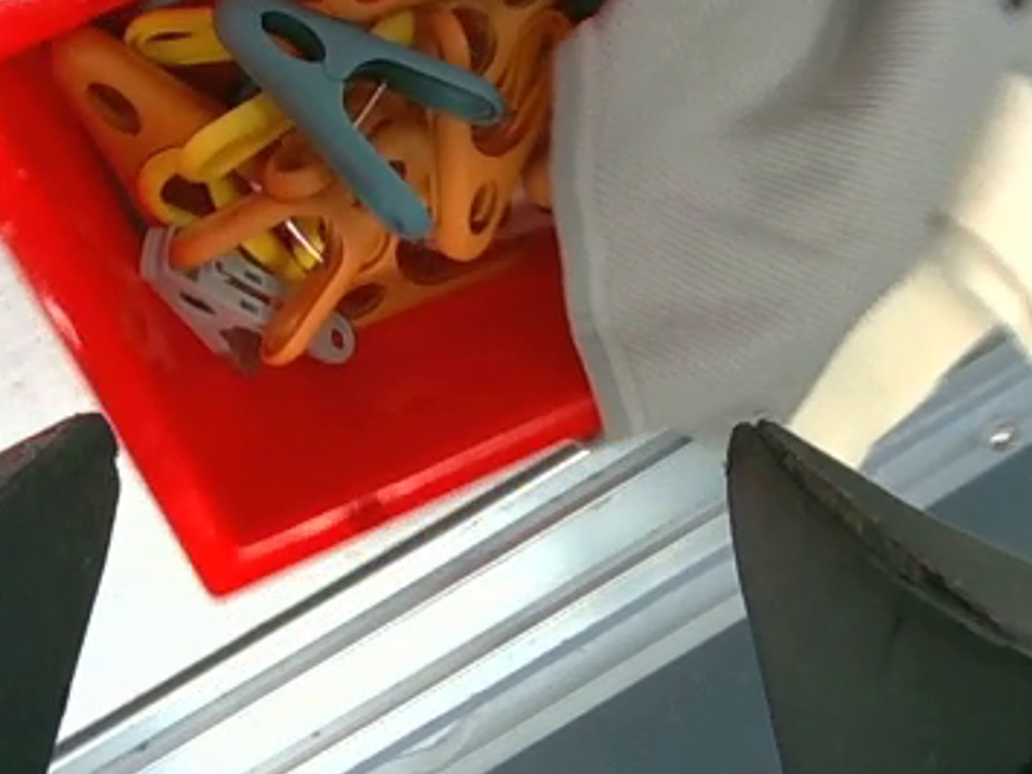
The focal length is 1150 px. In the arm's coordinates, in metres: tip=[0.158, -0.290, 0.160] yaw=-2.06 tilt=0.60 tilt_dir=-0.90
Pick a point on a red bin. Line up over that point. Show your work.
Red bin: at (274, 464)
Where the gripper would land: (323, 238)
Error right in the image ≈ -0.014 m
Error up in the image ≈ -0.045 m
Image right, in the arm's axes = (cos(yaw), sin(yaw)) = (cos(-2.06), sin(-2.06)) = (-0.470, -0.883)
Image up, in the arm's axes = (-sin(yaw), cos(yaw)) = (0.883, -0.470)
Move = error right * image right + error up * image up = -0.014 * (-0.470, -0.883) + (-0.045) * (0.883, -0.470) = (-0.033, 0.034) m
Goal = tip + move = (0.158, -0.290) + (-0.033, 0.034) = (0.125, -0.256) m
Length of the move = sqrt((-0.033)^2 + 0.034^2) = 0.047 m
Lined up already (within 0.02 m)? 0.047 >= 0.02, so no
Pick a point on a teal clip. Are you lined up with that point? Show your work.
Teal clip: at (254, 18)
Where the gripper would land: (323, 238)
Error right in the image ≈ -0.013 m
Error up in the image ≈ 0.045 m
Image right, in the arm's axes = (cos(yaw), sin(yaw)) = (cos(-2.06), sin(-2.06)) = (-0.470, -0.883)
Image up, in the arm's axes = (-sin(yaw), cos(yaw)) = (0.883, -0.470)
Move = error right * image right + error up * image up = -0.013 * (-0.470, -0.883) + 0.045 * (0.883, -0.470) = (0.046, -0.010) m
Goal = tip + move = (0.158, -0.290) + (0.046, -0.010) = (0.204, -0.300) m
Length of the move = sqrt(0.046^2 + (-0.010)^2) = 0.047 m
Lined up (within 0.02 m)? 0.047 >= 0.02, so no
